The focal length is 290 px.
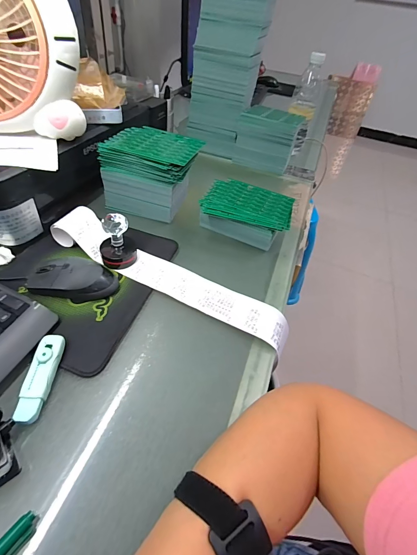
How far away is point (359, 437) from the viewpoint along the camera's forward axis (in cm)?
22.8

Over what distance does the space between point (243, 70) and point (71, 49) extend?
0.363 meters

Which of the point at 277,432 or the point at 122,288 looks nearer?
the point at 277,432

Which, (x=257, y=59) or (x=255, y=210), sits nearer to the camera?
(x=255, y=210)

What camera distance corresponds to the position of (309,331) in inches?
51.38

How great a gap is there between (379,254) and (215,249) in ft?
5.637

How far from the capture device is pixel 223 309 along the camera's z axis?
398mm

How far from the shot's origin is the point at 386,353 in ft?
3.963

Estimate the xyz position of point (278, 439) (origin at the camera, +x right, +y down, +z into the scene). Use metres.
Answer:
(0.054, 0.126, 0.241)

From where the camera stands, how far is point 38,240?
43.9 cm

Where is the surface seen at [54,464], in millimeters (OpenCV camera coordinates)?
(-137, 165, 266)

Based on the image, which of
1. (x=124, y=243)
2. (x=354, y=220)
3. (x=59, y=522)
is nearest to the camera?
(x=59, y=522)

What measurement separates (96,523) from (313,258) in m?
1.264

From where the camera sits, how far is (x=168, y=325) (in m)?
0.376

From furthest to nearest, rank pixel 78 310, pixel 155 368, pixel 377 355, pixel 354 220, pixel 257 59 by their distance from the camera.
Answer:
pixel 354 220, pixel 377 355, pixel 257 59, pixel 78 310, pixel 155 368

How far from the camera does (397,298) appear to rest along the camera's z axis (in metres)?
1.686

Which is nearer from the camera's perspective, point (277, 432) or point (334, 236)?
point (277, 432)

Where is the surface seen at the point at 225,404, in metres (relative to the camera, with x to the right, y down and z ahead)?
(0.017, 0.135, 0.325)

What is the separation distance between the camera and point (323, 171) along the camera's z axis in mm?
866

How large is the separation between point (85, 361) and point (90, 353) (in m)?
0.011

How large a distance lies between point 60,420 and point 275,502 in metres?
0.204

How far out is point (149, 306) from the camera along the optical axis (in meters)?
0.392

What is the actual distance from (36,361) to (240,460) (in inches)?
8.82
